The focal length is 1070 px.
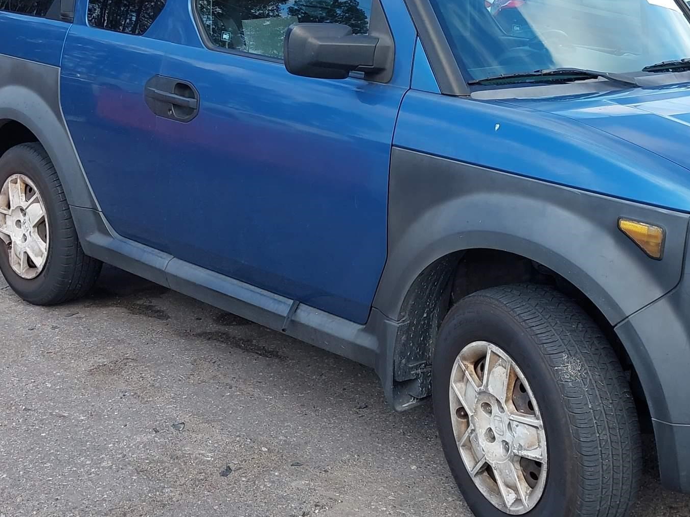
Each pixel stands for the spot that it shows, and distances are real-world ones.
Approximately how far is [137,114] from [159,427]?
122 centimetres

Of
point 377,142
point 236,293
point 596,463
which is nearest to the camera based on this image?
point 596,463

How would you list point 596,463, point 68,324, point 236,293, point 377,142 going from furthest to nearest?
point 68,324
point 236,293
point 377,142
point 596,463

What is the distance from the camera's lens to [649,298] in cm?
270

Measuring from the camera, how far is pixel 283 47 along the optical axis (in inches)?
145

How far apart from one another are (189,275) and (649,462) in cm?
186

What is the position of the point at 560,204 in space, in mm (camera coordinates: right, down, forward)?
(586, -146, 2881)

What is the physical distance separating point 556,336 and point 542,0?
1.31 m

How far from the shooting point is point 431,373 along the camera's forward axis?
11.4 feet

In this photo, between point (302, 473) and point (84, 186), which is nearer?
point (302, 473)

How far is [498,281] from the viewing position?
11.0 feet

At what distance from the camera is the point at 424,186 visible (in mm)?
3226

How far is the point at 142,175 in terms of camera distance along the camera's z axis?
4.32m

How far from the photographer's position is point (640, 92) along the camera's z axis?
3.44 meters

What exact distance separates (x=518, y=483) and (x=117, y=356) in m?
2.17

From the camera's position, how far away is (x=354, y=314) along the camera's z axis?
11.8ft

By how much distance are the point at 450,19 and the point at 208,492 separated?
171cm

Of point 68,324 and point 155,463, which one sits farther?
point 68,324

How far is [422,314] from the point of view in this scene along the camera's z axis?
135 inches

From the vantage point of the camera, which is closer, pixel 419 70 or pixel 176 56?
pixel 419 70

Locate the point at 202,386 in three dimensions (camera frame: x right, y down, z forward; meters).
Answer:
(-0.57, 0.51, 4.36)

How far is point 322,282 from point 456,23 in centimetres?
98

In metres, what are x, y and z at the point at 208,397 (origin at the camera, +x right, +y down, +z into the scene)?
(-0.53, 0.54, 4.26)
